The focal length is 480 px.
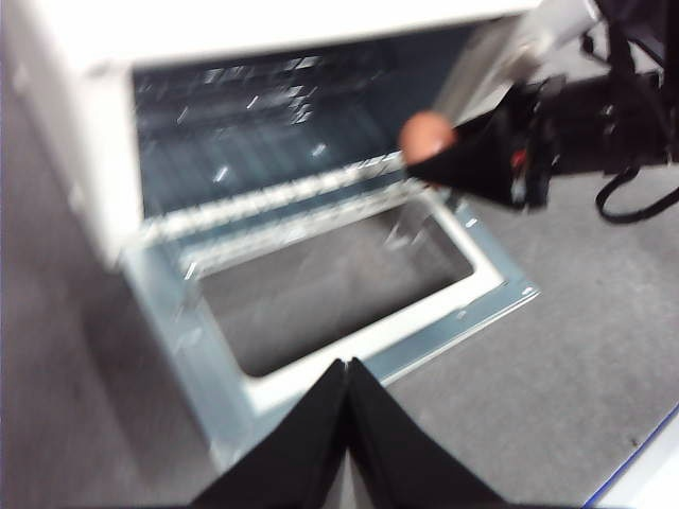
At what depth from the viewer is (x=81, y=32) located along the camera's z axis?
0.199m

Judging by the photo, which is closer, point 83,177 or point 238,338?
point 83,177

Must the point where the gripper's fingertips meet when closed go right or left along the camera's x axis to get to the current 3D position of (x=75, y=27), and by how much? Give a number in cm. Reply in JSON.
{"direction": "left", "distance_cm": 11.3}

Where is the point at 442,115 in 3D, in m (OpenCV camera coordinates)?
(0.084, -0.124, 0.425)

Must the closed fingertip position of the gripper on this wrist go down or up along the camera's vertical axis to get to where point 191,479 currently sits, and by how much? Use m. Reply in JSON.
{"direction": "down", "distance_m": 0.111}

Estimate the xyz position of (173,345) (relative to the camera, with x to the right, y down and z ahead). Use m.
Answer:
(-0.113, 0.058, 0.313)

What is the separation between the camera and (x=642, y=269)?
548mm

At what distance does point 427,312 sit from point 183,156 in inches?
9.80

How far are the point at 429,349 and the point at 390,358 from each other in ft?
0.116

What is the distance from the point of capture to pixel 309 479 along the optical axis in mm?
75

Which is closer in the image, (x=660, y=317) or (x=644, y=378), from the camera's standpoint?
(x=644, y=378)

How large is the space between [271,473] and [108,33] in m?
0.200

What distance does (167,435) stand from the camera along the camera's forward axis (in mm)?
313

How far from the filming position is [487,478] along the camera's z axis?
36.1cm

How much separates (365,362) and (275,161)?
0.695ft

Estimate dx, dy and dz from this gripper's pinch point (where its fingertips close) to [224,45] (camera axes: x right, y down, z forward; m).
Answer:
(-0.058, -0.127, 0.101)

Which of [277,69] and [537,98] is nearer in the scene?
[537,98]

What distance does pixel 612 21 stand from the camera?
0.273 meters

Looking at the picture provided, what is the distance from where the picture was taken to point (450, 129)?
0.357 m

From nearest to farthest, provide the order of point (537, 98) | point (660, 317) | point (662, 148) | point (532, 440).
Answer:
point (662, 148) < point (537, 98) < point (532, 440) < point (660, 317)

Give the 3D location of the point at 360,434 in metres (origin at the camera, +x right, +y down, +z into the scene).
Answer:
(0.002, 0.033, 0.088)

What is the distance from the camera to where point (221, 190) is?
0.416m

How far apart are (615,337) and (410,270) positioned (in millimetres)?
220

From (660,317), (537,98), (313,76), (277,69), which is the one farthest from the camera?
(660,317)

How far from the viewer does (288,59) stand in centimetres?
43.2

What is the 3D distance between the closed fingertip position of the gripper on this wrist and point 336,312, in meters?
0.278

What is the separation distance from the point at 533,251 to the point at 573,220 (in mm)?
90
